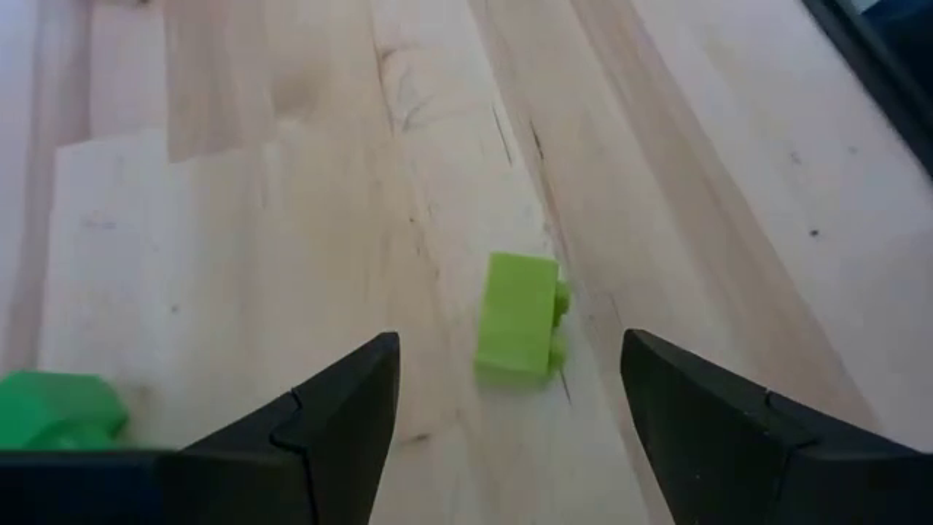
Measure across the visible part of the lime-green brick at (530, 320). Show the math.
Actual span: about 2.1 cm
Edges: (481, 314), (558, 324)
Apparent span = sqrt((558 - 481)^2 + (324 - 314)^2) = 78 px
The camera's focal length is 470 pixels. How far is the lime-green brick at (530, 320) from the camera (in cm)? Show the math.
Distance from the camera = focal length * actual span / apparent span = 470 * 2.1 / 78 = 12.7 cm
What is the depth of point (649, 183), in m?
0.174
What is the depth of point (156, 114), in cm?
19.2
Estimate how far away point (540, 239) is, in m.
0.167
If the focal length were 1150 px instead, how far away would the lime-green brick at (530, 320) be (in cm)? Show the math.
Distance from the camera = focal length * actual span / apparent span = 1150 * 2.1 / 78 = 31.0 cm
